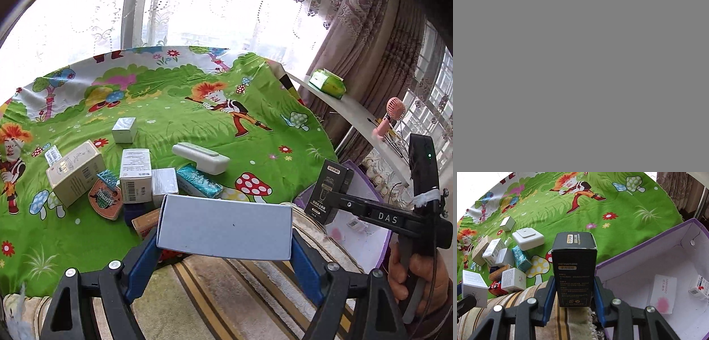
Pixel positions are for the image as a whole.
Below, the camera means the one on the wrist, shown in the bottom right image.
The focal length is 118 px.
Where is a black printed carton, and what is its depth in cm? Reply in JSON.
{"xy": [575, 270], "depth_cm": 10.2}
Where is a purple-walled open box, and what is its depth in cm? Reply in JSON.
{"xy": [659, 248], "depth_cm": 22.3}
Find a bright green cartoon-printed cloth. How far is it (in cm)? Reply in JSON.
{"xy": [611, 205], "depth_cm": 28.1}
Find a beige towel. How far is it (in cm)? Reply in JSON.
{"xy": [565, 339], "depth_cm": 10.2}
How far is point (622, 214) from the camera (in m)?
0.252
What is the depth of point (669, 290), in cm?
18.9
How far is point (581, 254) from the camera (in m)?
0.095
